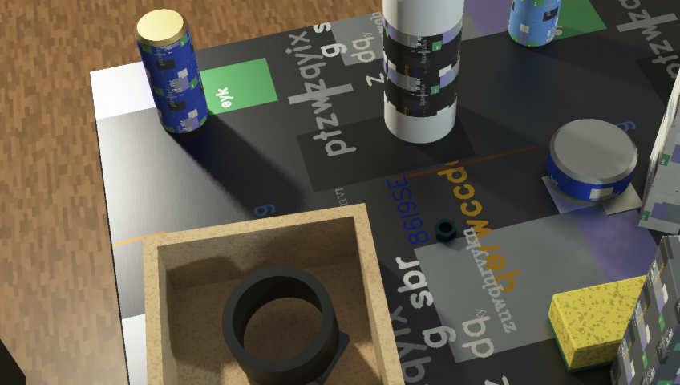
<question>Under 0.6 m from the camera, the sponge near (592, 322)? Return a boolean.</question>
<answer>False</answer>
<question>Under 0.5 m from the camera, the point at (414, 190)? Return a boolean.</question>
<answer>False</answer>
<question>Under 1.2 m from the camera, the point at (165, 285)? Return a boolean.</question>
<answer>True</answer>
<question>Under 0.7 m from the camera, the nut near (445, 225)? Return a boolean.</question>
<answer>False</answer>
